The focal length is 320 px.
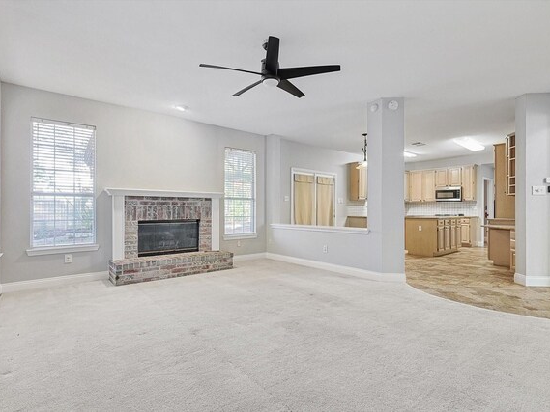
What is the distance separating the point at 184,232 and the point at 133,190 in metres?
1.18

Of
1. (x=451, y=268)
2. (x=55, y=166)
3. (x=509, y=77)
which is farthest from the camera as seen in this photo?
(x=451, y=268)

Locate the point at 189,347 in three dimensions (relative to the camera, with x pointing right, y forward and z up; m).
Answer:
(-0.67, 2.53, -1.11)

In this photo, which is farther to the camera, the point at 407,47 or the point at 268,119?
the point at 268,119

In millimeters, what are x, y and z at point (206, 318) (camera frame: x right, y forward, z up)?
(-679, 3191, -1122)

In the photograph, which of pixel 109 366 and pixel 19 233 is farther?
pixel 19 233

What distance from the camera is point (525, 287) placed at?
4.40 m

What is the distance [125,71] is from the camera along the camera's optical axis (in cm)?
389

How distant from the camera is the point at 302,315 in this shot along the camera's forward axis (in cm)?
324

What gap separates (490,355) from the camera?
233 cm

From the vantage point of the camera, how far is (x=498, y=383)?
197 centimetres

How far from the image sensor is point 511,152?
5464 millimetres

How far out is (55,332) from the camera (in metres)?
2.88

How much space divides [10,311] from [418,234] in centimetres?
743

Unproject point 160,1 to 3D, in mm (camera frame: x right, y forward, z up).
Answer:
(-907, 2571, 1633)

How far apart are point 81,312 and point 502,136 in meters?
8.10

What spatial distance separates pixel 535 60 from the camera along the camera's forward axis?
3.40 meters

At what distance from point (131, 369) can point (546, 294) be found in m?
4.79

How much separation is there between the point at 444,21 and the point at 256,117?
3505mm

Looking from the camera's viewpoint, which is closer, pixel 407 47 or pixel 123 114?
pixel 407 47

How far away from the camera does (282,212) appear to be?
737 centimetres

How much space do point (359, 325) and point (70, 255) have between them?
4.17m

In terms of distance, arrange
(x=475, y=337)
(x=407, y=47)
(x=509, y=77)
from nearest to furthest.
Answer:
(x=475, y=337), (x=407, y=47), (x=509, y=77)
